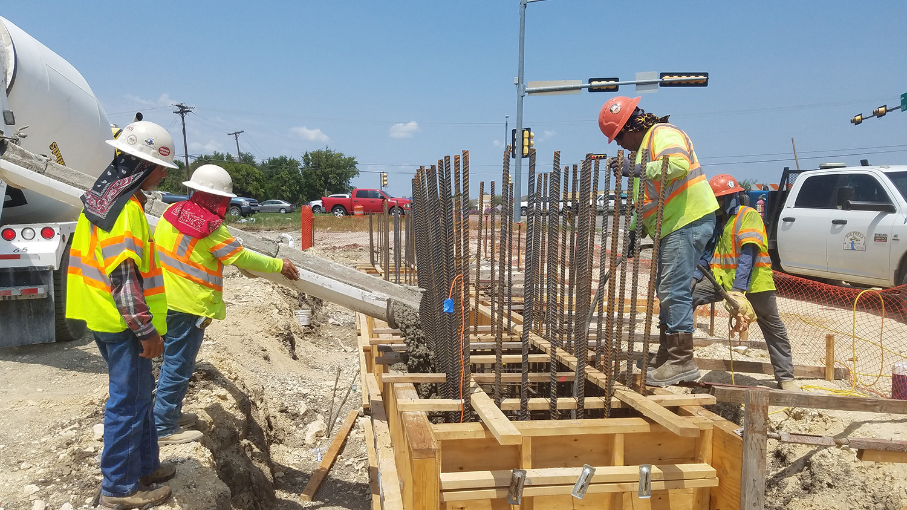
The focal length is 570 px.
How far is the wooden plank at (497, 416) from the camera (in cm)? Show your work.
Endpoints: (469, 381), (521, 444)
True size: about 37.0 cm
Size in pixels = sqrt((521 - 469)^2 + (444 - 381)^2) = 82 px
Distance = focal length * true size / size in pixels = 570 * 37.0 / 82 = 257.2 cm
